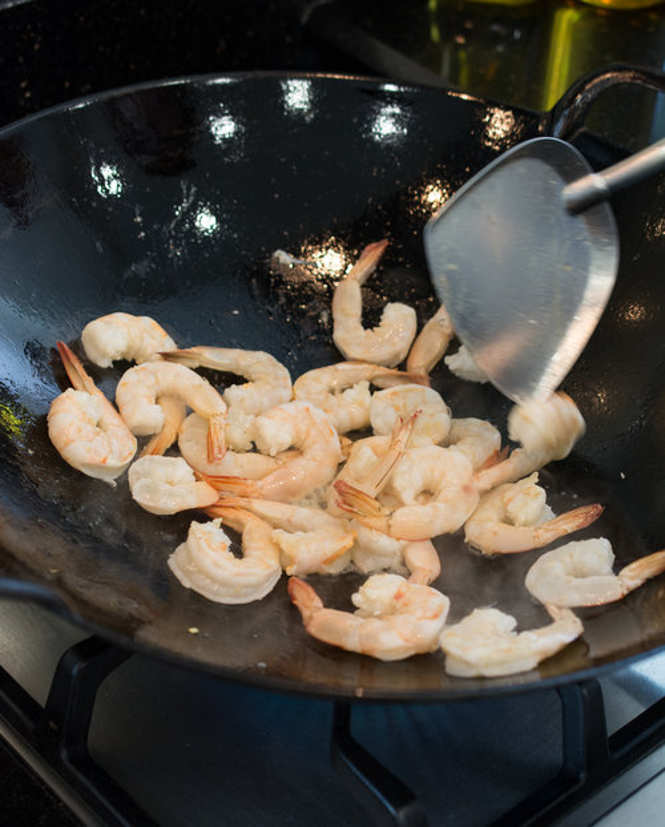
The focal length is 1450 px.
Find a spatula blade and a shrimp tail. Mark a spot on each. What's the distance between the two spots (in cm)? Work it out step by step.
Spatula blade: pixel (523, 266), depth ≈ 64.7 cm
Shrimp tail: pixel (571, 521), depth ≈ 62.9 cm
Difference across the image ≈ 11.4 cm
Depth difference = 64.7 - 62.9 = 1.8 cm
Total distance = √(difference across the image² + depth difference²) = √(11.4² + 1.8²) = 11.5 cm
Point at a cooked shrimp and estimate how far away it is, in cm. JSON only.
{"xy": [377, 617], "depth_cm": 57.6}
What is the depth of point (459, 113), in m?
0.792
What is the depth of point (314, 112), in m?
0.794
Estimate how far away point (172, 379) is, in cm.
68.5
